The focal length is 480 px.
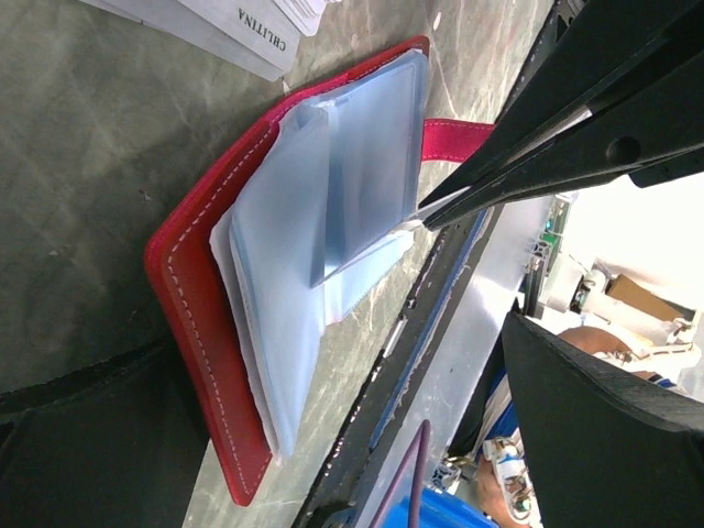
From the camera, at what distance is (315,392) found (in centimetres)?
23.7

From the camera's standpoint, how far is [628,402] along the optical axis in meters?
0.076

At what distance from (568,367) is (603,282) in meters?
1.095

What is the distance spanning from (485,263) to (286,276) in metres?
0.362

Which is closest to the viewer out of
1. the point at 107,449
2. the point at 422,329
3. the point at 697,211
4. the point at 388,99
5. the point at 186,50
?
the point at 107,449

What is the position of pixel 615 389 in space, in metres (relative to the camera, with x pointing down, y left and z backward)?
(0.023, -0.048, -0.082)

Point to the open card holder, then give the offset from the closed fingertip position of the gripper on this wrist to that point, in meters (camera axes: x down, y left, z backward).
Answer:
(195, 318), offset (-0.006, 0.040, 0.040)

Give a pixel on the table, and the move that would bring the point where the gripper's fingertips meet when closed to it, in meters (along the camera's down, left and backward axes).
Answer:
[30,165], offset (-0.036, 0.063, 0.059)

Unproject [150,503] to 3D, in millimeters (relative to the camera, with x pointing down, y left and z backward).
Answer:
(50, 42, -102)

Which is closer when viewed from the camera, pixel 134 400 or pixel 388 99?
pixel 134 400

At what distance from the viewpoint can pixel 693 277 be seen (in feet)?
6.396

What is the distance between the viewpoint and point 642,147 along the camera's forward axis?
120 mm

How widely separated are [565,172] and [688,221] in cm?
180.3

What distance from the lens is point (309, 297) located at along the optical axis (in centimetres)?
16.0

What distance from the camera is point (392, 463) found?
0.422 metres

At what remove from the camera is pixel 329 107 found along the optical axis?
0.482 ft

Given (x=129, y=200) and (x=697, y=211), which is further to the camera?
(x=697, y=211)

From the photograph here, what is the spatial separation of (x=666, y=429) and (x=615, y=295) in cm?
253.1

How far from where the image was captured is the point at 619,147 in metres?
0.127
